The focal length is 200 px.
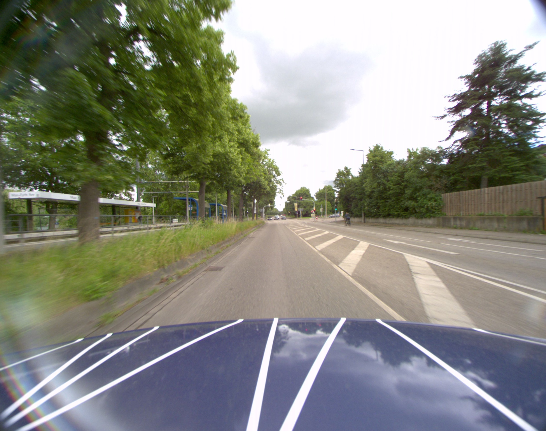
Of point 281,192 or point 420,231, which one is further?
point 281,192

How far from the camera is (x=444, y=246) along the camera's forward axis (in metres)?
9.29

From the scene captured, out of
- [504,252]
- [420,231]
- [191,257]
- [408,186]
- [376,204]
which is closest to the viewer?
[191,257]

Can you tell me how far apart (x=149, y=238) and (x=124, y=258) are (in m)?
1.38

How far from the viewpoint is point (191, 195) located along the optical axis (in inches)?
1695

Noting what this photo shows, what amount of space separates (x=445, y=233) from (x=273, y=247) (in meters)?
11.7

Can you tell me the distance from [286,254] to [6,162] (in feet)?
70.0

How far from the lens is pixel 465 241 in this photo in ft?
34.2

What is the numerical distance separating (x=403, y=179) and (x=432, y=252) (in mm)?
14409

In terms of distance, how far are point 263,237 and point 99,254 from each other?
40.5ft

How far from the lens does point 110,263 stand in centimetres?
418

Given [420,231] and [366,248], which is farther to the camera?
[420,231]

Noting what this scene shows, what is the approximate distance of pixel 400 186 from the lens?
65.2ft

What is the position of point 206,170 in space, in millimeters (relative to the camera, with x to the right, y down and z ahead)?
(-3393, -2284, 10297)

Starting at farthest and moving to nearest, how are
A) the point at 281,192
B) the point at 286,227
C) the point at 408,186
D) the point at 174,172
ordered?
the point at 281,192 > the point at 286,227 > the point at 408,186 > the point at 174,172

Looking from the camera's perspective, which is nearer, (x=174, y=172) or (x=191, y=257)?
(x=191, y=257)

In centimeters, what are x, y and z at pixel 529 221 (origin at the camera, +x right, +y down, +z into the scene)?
(1373, 31, 1041)

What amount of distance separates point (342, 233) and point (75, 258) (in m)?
16.7

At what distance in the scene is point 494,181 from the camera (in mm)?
16122

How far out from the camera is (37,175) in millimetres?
17773

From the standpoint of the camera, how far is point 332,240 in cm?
1283

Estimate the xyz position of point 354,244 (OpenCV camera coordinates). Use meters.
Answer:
(4.53, 1.62, 10.96)

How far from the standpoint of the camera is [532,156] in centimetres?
1234
